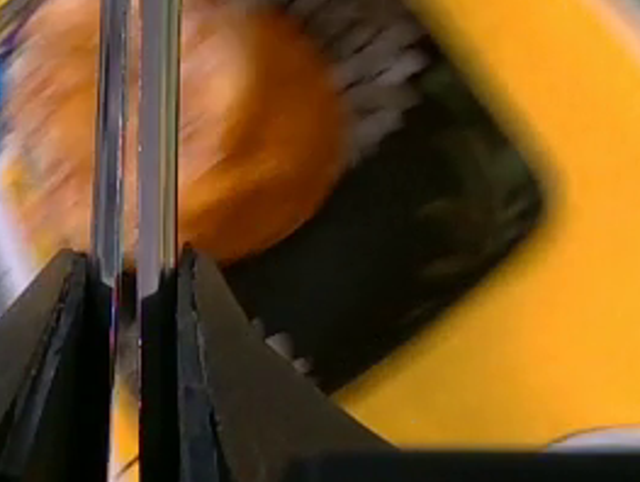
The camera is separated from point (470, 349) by 36.3 cm.
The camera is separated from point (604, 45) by 36.0 cm.
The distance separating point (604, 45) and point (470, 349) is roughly 12.1 cm.
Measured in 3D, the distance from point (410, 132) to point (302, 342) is 9.2 cm.
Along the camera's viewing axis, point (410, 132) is 37.8 cm out.
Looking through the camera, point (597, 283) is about 34.8 cm away.
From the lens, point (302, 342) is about 38.3 cm away.
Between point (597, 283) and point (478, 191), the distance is 5.1 cm.
